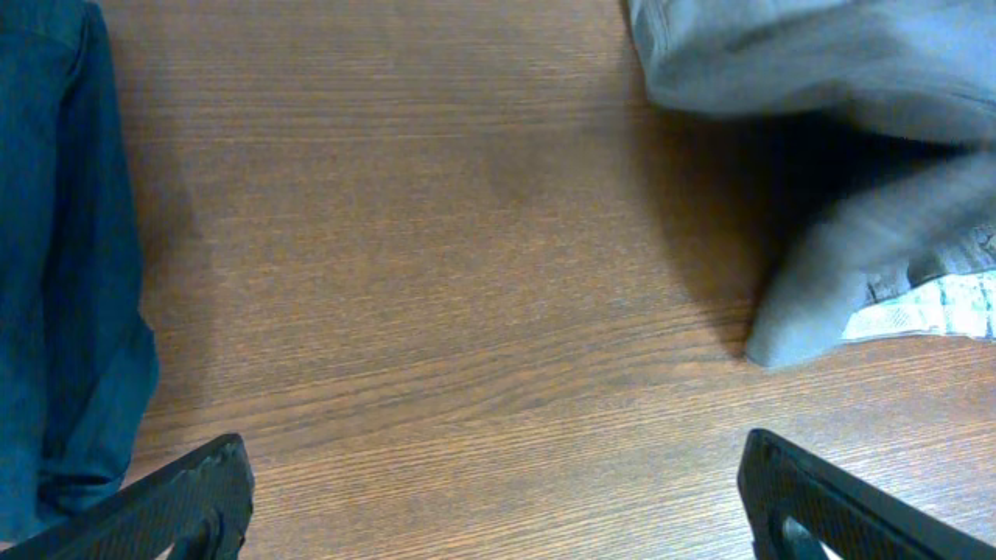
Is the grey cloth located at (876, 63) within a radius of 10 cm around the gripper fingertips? No
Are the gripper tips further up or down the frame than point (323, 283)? Down
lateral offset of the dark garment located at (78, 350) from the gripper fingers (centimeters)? 17.9 cm to the left
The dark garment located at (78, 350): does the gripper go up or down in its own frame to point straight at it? Down
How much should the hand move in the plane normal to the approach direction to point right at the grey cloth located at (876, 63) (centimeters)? 19.4 cm to the right and 6.0 cm up
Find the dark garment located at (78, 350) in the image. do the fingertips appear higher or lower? Lower
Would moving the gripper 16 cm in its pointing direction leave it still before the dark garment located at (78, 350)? No
